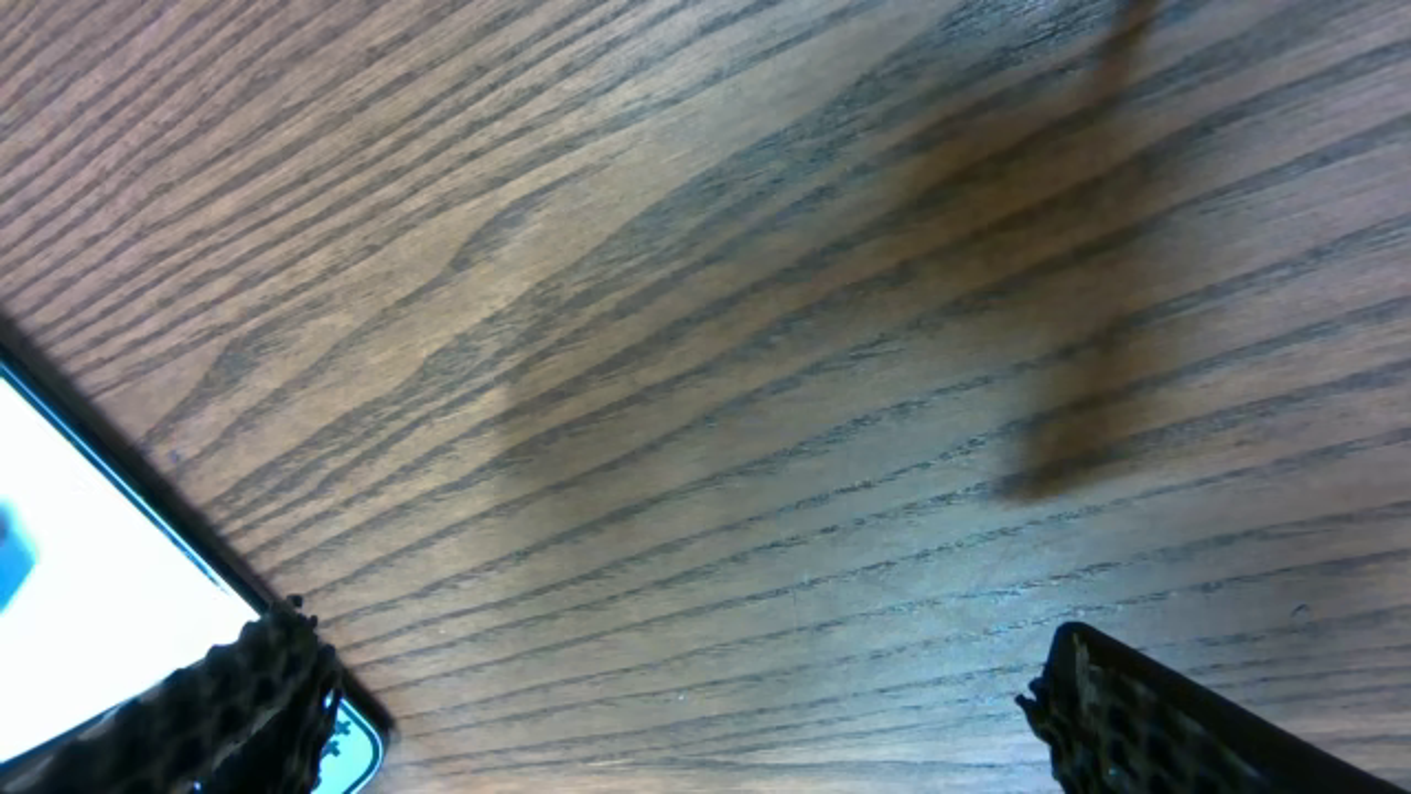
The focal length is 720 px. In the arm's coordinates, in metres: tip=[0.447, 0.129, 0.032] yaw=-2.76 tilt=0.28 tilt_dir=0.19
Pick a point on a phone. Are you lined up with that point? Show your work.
Phone: at (124, 583)
Where the gripper would land: (756, 513)
Gap right in the picture ≈ -0.161 m
Gap up in the picture ≈ -0.044 m
Picture right, in the arm's axes = (cos(yaw), sin(yaw)) = (cos(-2.76), sin(-2.76)) = (-0.928, -0.372)
Picture up, in the arm's axes = (-sin(yaw), cos(yaw)) = (0.372, -0.928)
Move = gap right × picture right + gap up × picture up = -0.161 × (-0.928, -0.372) + (-0.044) × (0.372, -0.928) = (0.133, 0.101) m
Goal = tip + move = (0.447, 0.129) + (0.133, 0.101) = (0.580, 0.230) m
Length of the move = √(0.133² + 0.101²) = 0.167 m
Lined up (within 0.02 m)? 0.167 ≥ 0.02, so no
